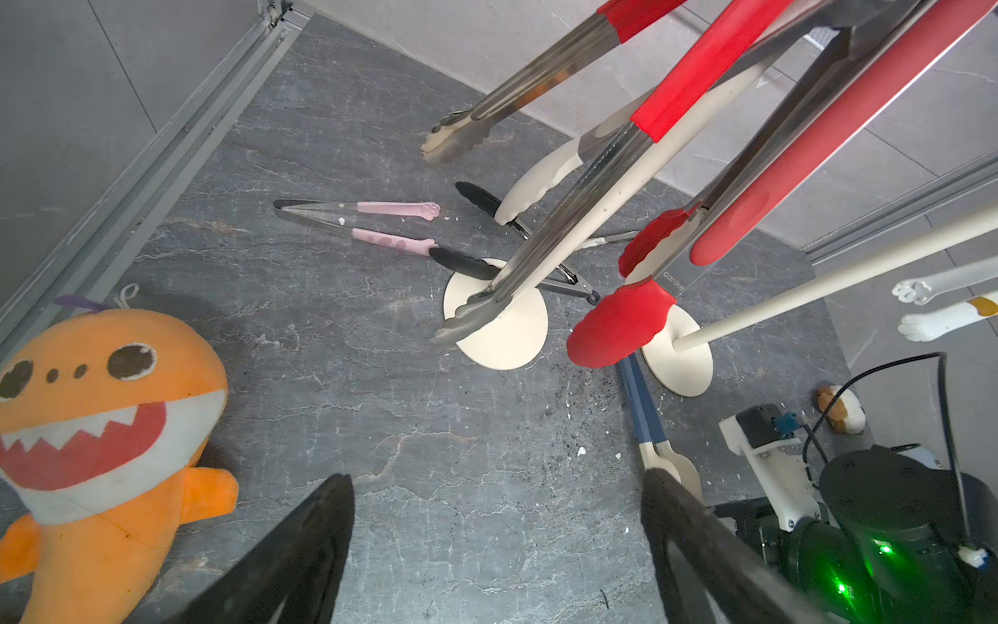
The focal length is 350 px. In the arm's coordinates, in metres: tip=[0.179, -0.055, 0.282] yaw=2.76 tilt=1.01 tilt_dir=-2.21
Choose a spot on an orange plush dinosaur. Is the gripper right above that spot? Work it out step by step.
Orange plush dinosaur: at (102, 432)
Where the gripper would land: (387, 496)
Offset right in the image ~ -0.176 m
Offset up in the image ~ 0.032 m
Image right, in the arm's axes = (cos(yaw), sin(yaw)) = (cos(2.76), sin(2.76)) = (-0.928, 0.372)
Image up, in the arm's axes = (-sin(yaw), cos(yaw)) = (-0.372, -0.928)
Move = offset right * image right + offset up * image up = -0.176 * (-0.928, 0.372) + 0.032 * (-0.372, -0.928) = (0.151, -0.095) m
Goal = tip + move = (0.179, -0.055) + (0.151, -0.095) = (0.330, -0.150) m
Distance to move = sqrt(0.151**2 + (-0.095)**2) = 0.178 m
Lined up (within 0.02 m)? 0.178 >= 0.02, so no
